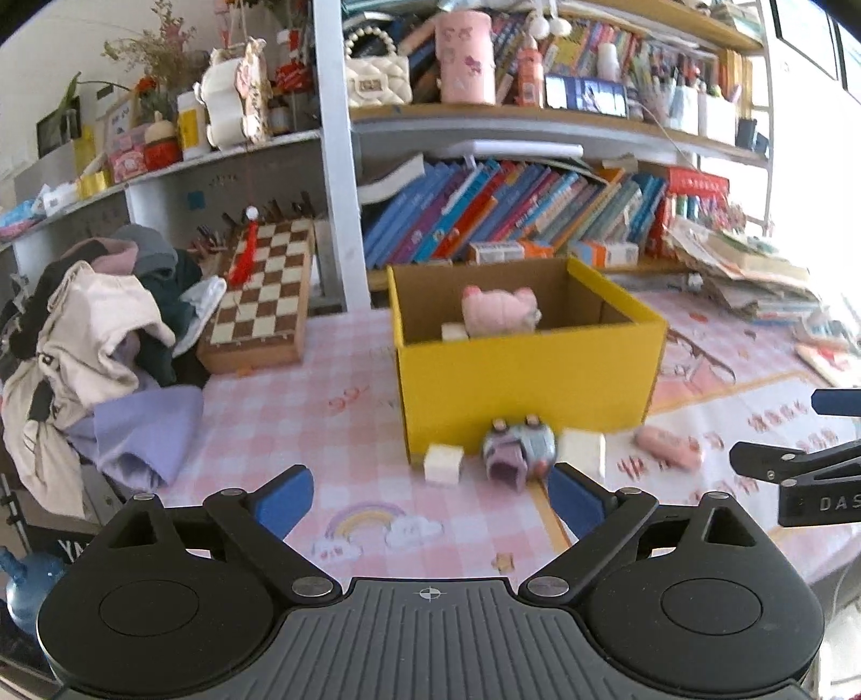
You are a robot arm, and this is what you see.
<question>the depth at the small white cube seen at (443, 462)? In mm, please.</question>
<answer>The depth is 318 mm.</answer>
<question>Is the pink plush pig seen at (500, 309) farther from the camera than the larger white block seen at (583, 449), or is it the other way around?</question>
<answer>The pink plush pig, I'd say.</answer>
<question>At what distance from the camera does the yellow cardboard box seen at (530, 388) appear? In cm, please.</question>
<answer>Looks like 32.1 cm.</answer>
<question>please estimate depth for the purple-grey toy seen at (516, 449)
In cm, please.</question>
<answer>31.1 cm, roughly.</answer>
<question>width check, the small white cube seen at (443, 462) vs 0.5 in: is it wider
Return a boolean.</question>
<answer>true</answer>
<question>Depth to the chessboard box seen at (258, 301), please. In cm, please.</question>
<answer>Depth: 52.0 cm.</answer>
